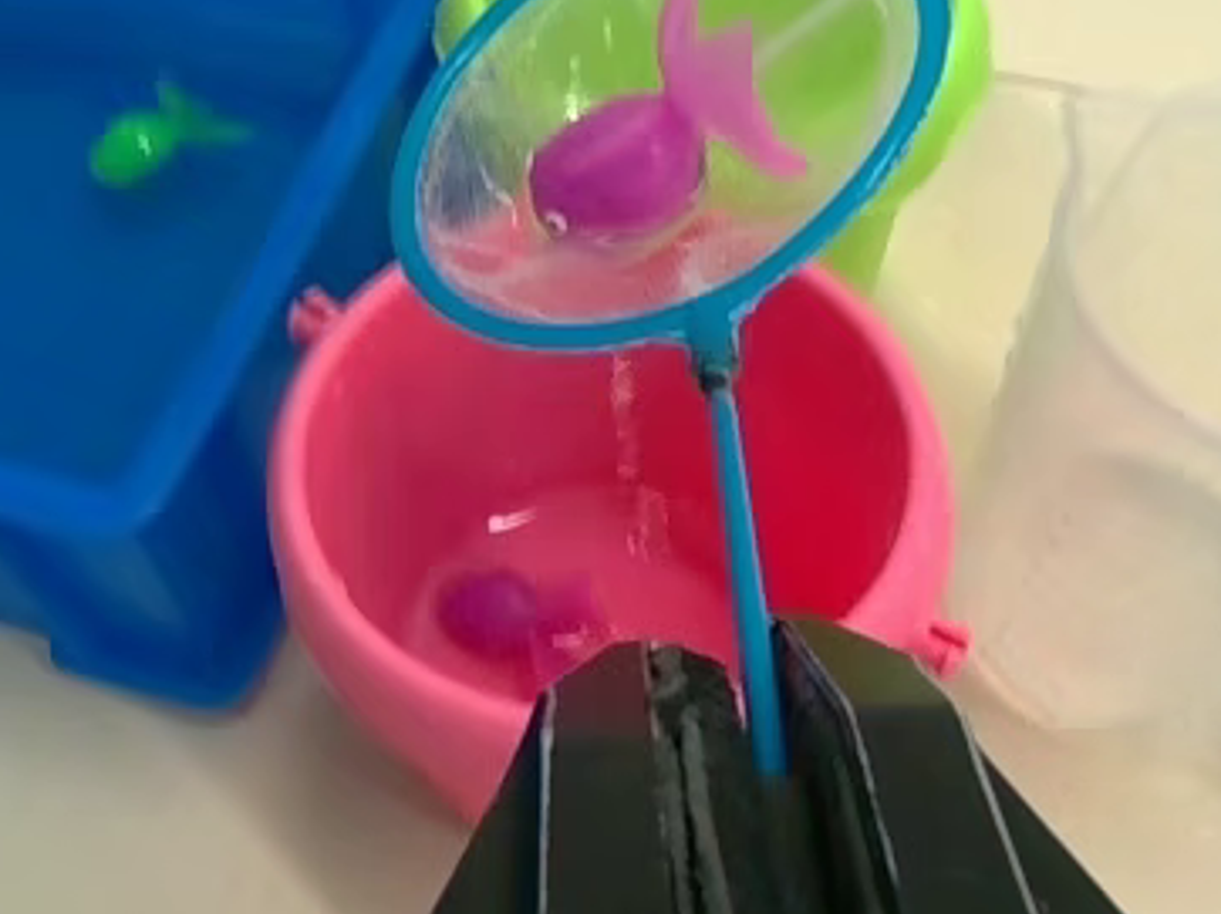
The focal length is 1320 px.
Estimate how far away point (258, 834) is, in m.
0.262
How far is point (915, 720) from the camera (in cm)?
7.2
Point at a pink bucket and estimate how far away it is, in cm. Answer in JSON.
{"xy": [436, 450], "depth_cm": 25.9}
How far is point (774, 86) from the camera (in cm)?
17.2
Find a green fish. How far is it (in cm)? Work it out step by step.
Position in the image: (139, 143)
Endpoints: (89, 157), (208, 109)
Apparent size = sqrt((208 - 89)**2 + (157 - 109)**2) = 128 px
Real size ~ 3.4 cm
Depth = focal length * real size / apparent size = 1320 * 3.4 / 128 = 35.1 cm
